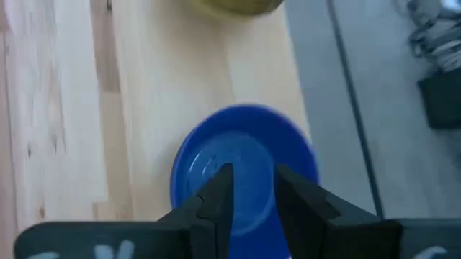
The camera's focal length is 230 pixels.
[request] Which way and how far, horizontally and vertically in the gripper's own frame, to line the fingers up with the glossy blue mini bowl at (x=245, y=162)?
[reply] 1 millimeter right / 45 millimeters down.
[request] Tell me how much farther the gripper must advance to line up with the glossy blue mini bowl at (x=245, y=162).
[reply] 92 millimeters.
